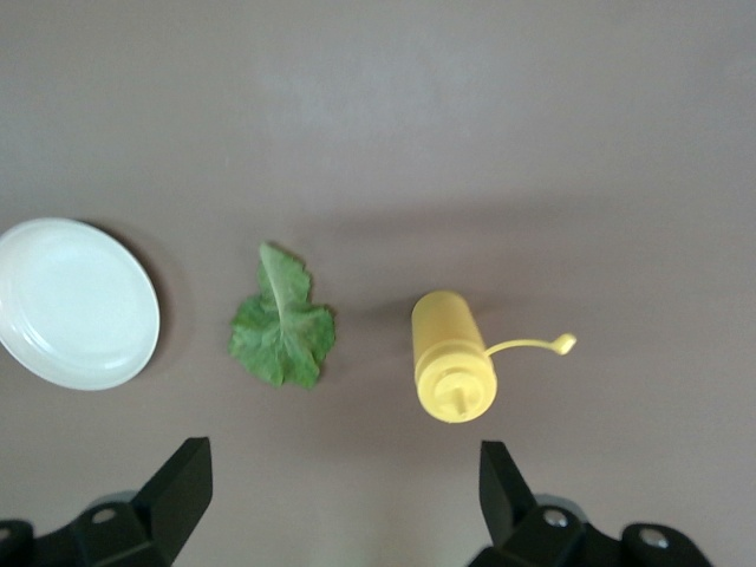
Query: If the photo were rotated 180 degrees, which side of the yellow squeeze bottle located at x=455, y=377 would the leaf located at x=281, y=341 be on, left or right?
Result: right
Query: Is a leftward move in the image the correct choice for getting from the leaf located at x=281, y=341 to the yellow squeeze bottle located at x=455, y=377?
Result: no
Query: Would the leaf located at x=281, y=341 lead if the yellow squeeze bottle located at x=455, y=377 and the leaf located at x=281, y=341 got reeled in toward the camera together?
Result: no
